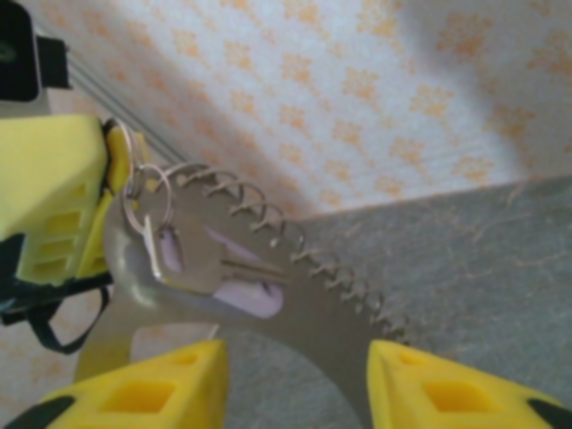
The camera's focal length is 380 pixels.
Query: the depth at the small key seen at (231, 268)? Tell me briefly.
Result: Maybe 105 mm.
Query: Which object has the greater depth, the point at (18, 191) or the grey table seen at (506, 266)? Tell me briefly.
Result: The grey table seen at (506, 266), I'd say.
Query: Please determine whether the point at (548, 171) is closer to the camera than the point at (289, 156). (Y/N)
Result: Y
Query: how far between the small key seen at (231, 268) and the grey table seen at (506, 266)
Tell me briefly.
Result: 431 mm or so.
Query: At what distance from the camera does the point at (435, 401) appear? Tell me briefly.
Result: The camera is 70 mm from the point at (435, 401).
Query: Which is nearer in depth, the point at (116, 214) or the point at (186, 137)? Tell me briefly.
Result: the point at (116, 214)
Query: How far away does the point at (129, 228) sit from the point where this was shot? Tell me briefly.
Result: 104 mm from the camera.
